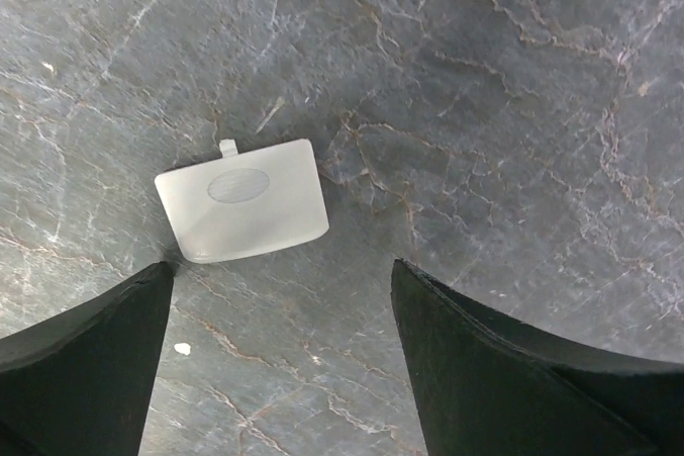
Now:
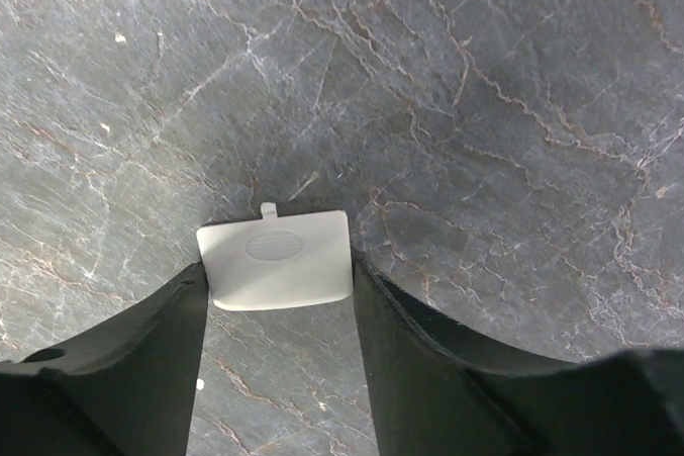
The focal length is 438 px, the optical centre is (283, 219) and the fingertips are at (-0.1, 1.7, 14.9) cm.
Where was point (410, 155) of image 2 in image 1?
[379, 69]
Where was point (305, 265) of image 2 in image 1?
[275, 204]
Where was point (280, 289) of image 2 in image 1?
[252, 233]
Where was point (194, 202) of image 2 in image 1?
[155, 144]
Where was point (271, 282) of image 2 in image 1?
[241, 227]
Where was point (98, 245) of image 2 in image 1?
[58, 203]
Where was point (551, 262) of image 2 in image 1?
[536, 178]
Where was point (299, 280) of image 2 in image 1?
[271, 221]
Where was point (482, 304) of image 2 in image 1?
[470, 232]
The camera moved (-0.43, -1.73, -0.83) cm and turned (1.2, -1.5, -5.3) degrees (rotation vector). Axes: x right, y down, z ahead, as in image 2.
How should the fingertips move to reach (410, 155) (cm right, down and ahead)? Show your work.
Match in image 1: (379, 69)
Lens distortion: small
Without the rotation = (379, 69) rotated by (-1.2, 1.5, 5.3) degrees = (403, 88)
Disparity in y = 88 - 155 = -67 px
Pixels from centre = 88 - 219 = -131 px
Depth = (focal length * move down - pixels from centre * move ahead) / disparity = (438 * (-1.73) - (-131) * (-0.83)) / (-67) = (-757.74 - 108.73) / (-67) = -866.47 / (-67) = 12.9 cm
Right of the camera = (x - centre x) * depth / focal length = (410 - 283) * 12.9 / 438 = 3.7 cm
Down from the camera = (y - centre y) * depth / focal length = (155 - 219) * 12.9 / 438 = -1.9 cm
Offset = (right, down, depth) - fingertips = (3.7, -1.9, 12.9) - (-0.1, 1.7, 14.9) = (3.8, -3.6, -2.0) cm
Would closing now pinch that exact spot? no
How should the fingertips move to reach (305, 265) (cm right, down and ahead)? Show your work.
Match in image 1: (275, 204)
Lens distortion: small
Without the rotation = (275, 204) rotated by (-1.2, 1.5, 5.3) degrees = (287, 213)
Disparity in y = 213 - 265 = -52 px
Pixels from centre = 213 - 219 = -6 px
Depth = (focal length * move down - pixels from centre * move ahead) / disparity = (438 * (-1.73) - (-6) * (-0.83)) / (-52) = (-757.74 - 4.98) / (-52) = -762.72 / (-52) = 14.7 cm
Right of the camera = (x - centre x) * depth / focal length = (305 - 283) * 14.7 / 438 = 0.7 cm
Down from the camera = (y - centre y) * depth / focal length = (265 - 219) * 14.7 / 438 = 1.5 cm
Offset = (right, down, depth) - fingertips = (0.7, 1.5, 14.7) - (-0.1, 1.7, 14.9) = (0.8, -0.2, -0.2) cm
Would closing now pinch that exact spot? yes
